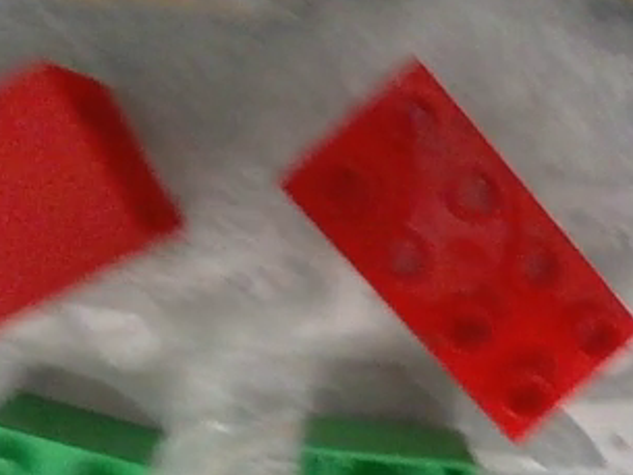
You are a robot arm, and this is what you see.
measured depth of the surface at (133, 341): 16.0 centimetres.
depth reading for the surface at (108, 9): 15.5 centimetres.
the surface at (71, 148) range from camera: 12.5 centimetres.
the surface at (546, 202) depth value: 15.7 centimetres.
